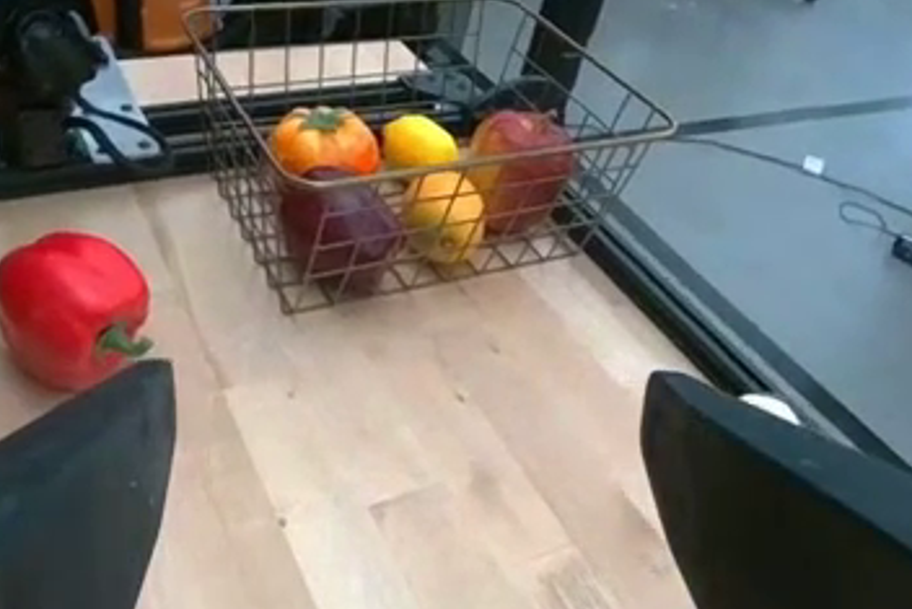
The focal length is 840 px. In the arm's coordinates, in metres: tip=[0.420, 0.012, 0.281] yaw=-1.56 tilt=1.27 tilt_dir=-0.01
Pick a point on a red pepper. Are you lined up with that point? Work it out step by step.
Red pepper: at (71, 291)
Going straight down, the gripper lands: below the image
Offset right in the image ≈ -0.136 m
Offset up in the image ≈ 0.257 m
Image right, in the arm's axes = (cos(yaw), sin(yaw)) = (cos(-1.56), sin(-1.56)) = (0.011, -1.000)
Image up, in the arm's axes = (-sin(yaw), cos(yaw)) = (1.000, 0.011)
Move = offset right × image right + offset up × image up = -0.136 × (0.011, -1.000) + 0.257 × (1.000, 0.011) = (0.256, 0.139) m
Goal = tip + move = (0.420, 0.012) + (0.256, 0.139) = (0.676, 0.151) m
Distance to move = √(0.256² + 0.139²) = 0.291 m
Lined up (within 0.02 m)? 0.291 ≥ 0.02, so no
